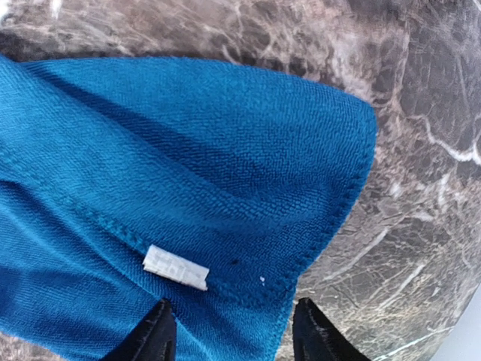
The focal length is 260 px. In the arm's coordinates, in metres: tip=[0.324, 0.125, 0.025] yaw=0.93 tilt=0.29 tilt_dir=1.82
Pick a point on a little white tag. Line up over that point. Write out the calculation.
Little white tag: pixel (161, 262)
Spot straight below the gripper: (232, 305)
Gap right in the image: about -0.027 m
Gap up in the image: about 0.022 m
Image right, in the arm's axes = (cos(yaw), sin(yaw)) = (cos(0.93), sin(0.93)) = (0.598, 0.802)
Image up, in the arm's axes = (-sin(yaw), cos(yaw)) = (-0.802, 0.598)
Move = gap right * image right + gap up * image up = -0.027 * (0.598, 0.802) + 0.022 * (-0.802, 0.598) = (-0.034, -0.008) m
New position = tip + move = (0.324, 0.125) + (-0.034, -0.008) = (0.290, 0.117) m
Distance to move = sqrt((-0.034)^2 + (-0.008)^2) = 0.035 m
Lined up before moving (within 0.02 m)? 0.035 >= 0.02, so no
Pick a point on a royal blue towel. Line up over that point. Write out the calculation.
Royal blue towel: pixel (233, 167)
Spot straight below the gripper: (232, 305)
Gap right in the image: about 0.002 m
Gap up in the image: about 0.056 m
Image right, in the arm's axes = (cos(yaw), sin(yaw)) = (cos(0.93), sin(0.93)) = (0.598, 0.802)
Image up, in the arm's axes = (-sin(yaw), cos(yaw)) = (-0.802, 0.598)
Move = gap right * image right + gap up * image up = 0.002 * (0.598, 0.802) + 0.056 * (-0.802, 0.598) = (-0.044, 0.035) m
New position = tip + move = (0.324, 0.125) + (-0.044, 0.035) = (0.280, 0.160) m
Distance to move = sqrt((-0.044)^2 + 0.035^2) = 0.056 m
Lined up before moving (within 0.02 m)? 0.056 >= 0.02, so no
